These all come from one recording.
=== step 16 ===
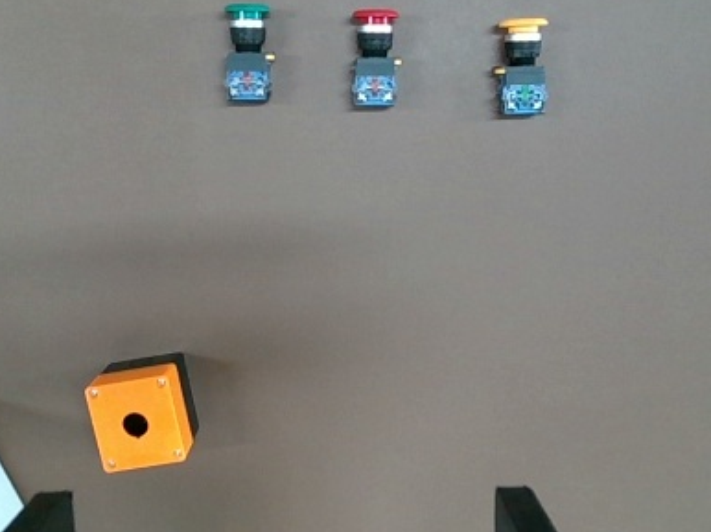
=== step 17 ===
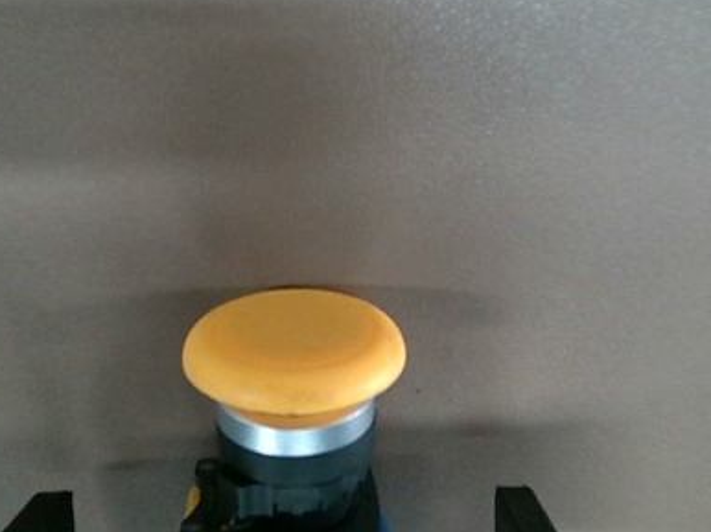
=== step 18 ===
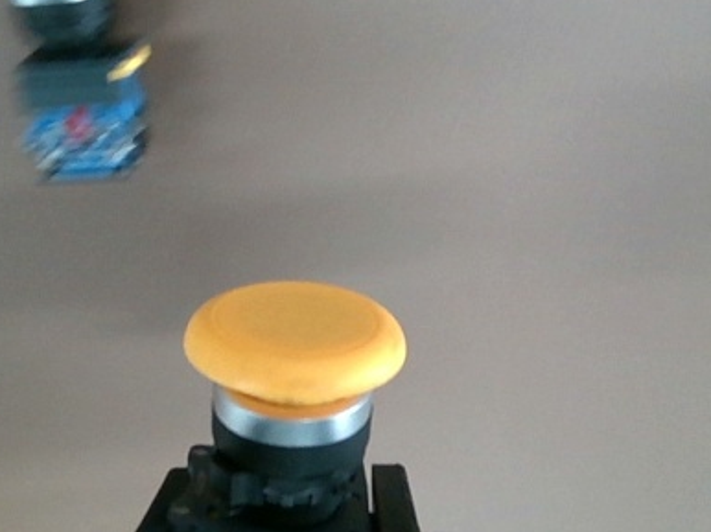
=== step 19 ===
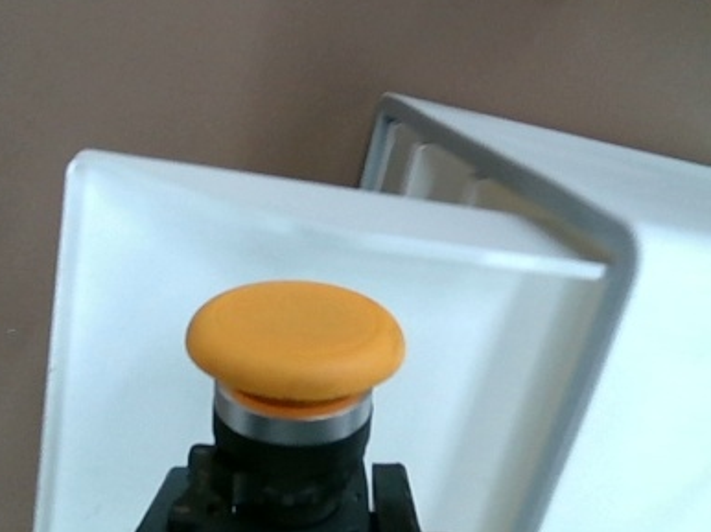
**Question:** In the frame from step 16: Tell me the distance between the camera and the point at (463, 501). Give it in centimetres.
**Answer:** 68.5 centimeters

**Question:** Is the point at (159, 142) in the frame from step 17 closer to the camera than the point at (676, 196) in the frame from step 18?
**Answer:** yes

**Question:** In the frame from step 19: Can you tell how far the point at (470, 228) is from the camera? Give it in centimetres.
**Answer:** 23.3 centimeters

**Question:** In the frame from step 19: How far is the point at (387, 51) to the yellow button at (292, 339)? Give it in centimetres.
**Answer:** 36.4 centimeters

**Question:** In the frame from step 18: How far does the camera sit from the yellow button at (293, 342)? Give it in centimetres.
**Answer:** 12.3 centimeters

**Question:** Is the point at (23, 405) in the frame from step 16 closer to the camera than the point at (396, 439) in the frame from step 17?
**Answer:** no

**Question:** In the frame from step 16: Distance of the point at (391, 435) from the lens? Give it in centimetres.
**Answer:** 67.0 centimeters

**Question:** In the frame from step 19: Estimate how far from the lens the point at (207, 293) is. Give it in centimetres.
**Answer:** 25.4 centimeters

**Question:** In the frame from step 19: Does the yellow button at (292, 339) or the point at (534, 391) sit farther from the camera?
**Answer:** the point at (534, 391)

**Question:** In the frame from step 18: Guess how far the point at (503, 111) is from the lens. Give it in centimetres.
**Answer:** 27.4 centimeters

